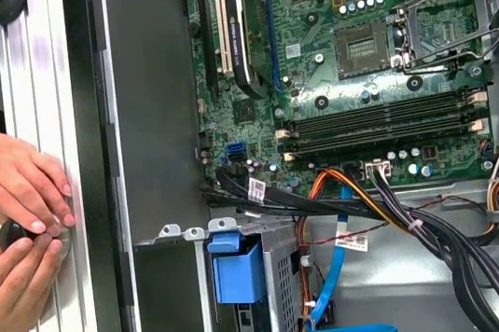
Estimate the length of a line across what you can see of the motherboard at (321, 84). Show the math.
True size: about 24.7 cm
Opposite edges: (197, 90), (488, 77)
Size in pixels = sqrt((488 - 197)^2 + (90 - 77)^2) = 291 px
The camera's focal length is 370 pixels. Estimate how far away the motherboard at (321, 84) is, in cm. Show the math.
Depth = focal length * true size / size in pixels = 370 * 24.7 / 291 = 31.4 cm
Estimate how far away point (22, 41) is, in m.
0.473
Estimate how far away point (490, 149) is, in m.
0.274
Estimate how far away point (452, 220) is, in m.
0.298
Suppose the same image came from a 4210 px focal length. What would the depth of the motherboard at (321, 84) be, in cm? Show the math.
Depth = focal length * true size / size in pixels = 4210 * 24.7 / 291 = 357.3 cm
